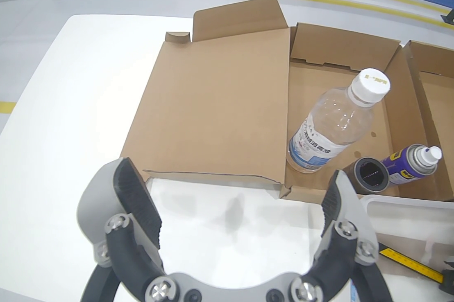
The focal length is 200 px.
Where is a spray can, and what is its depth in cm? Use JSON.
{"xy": [416, 161], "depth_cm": 23.3}
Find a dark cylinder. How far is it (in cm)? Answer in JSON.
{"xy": [367, 174], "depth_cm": 27.2}
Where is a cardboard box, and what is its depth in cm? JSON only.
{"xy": [223, 102], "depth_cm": 33.0}
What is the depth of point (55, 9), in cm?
169.8
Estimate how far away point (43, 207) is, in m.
0.301
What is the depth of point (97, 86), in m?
0.386
